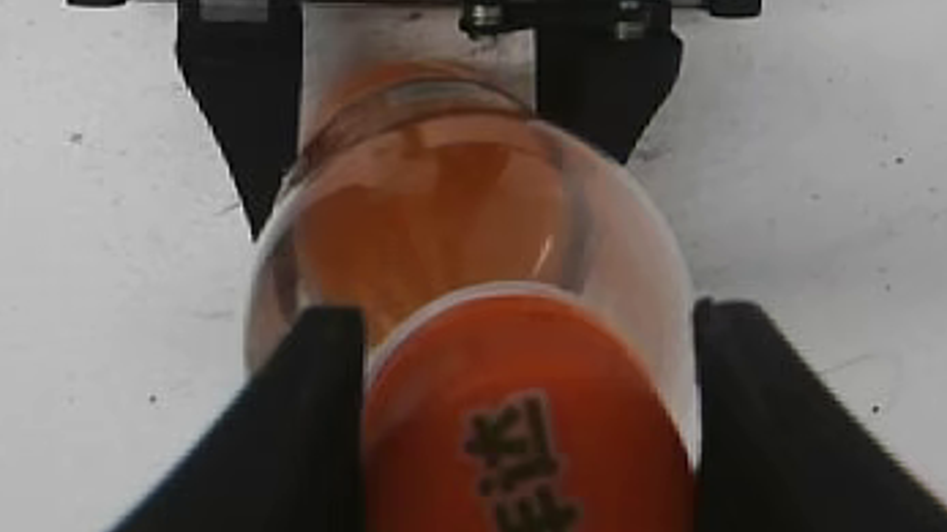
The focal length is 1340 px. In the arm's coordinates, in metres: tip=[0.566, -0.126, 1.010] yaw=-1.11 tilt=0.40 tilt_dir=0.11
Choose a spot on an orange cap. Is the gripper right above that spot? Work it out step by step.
Orange cap: at (528, 478)
Where the gripper would land: (534, 423)
Error right in the image ≈ -0.003 m
Error up in the image ≈ 0.001 m
Image right, in the arm's axes = (cos(yaw), sin(yaw)) = (cos(-1.11), sin(-1.11)) = (0.445, -0.896)
Image up, in the arm's axes = (-sin(yaw), cos(yaw)) = (0.896, 0.445)
Move = error right * image right + error up * image up = -0.003 * (0.445, -0.896) + 0.001 * (0.896, 0.445) = (0.000, 0.003) m
Target = tip + move = (0.566, -0.126) + (0.000, 0.003) = (0.566, -0.123) m
Distance to move = sqrt(0.000^2 + 0.003^2) = 0.003 m
Lined up (within 0.02 m)? 0.003 < 0.02, so yes
